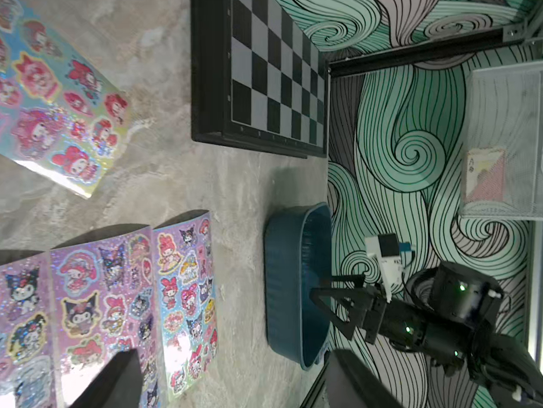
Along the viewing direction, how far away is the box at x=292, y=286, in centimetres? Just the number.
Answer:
42.5
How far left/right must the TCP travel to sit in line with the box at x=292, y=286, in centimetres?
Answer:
right 8.5
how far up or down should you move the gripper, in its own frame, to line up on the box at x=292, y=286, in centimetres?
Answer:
down 21.5
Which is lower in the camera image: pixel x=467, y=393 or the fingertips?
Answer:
pixel x=467, y=393
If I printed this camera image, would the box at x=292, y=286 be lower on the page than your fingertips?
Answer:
no
